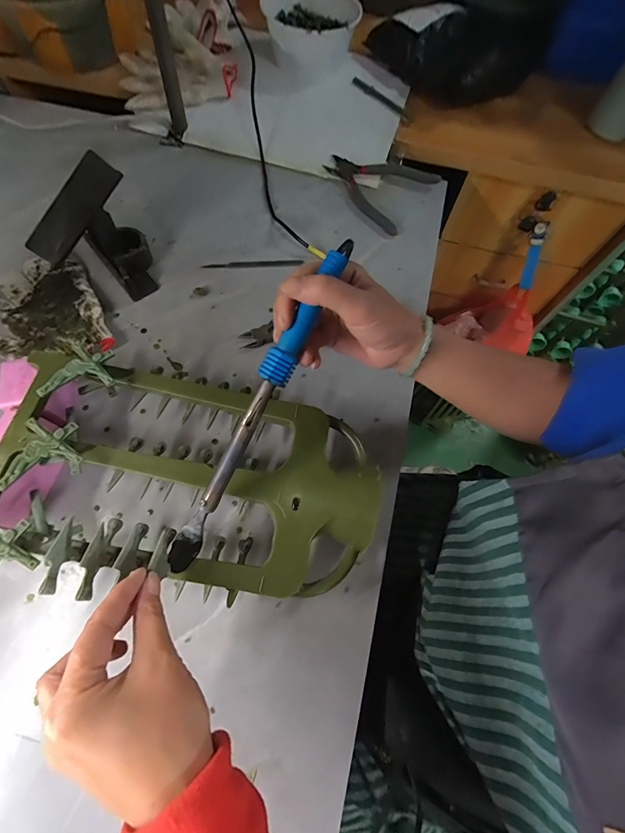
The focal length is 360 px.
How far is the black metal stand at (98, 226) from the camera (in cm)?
44.7
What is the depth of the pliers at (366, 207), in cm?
58.3
